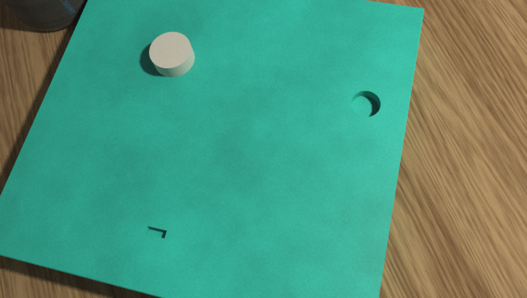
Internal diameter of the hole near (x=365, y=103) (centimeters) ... 1.7
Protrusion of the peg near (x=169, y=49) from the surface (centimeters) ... 1.0
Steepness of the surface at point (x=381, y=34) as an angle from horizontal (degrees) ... 0
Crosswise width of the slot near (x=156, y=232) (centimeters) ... 0.4
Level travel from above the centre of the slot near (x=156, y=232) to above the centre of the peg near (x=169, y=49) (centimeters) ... 10.8
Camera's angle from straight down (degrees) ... 22
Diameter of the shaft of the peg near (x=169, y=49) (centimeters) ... 2.5
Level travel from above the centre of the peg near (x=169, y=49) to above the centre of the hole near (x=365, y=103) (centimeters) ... 12.0
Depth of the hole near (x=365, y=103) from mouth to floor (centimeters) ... 0.6
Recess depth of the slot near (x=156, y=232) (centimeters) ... 0.4
